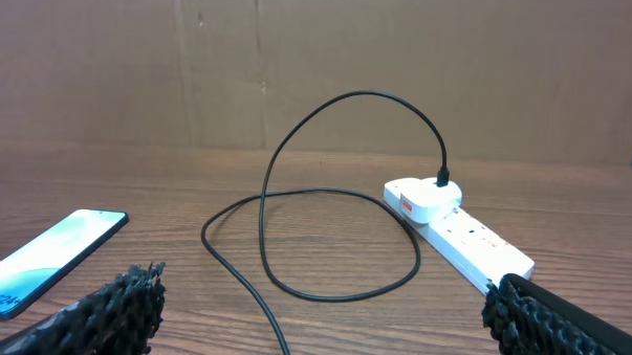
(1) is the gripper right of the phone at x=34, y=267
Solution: Yes
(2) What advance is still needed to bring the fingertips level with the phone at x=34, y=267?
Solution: Close to 19.7cm.
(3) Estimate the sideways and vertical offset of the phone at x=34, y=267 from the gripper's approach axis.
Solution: You'd move 30.7cm left and 16.8cm down.
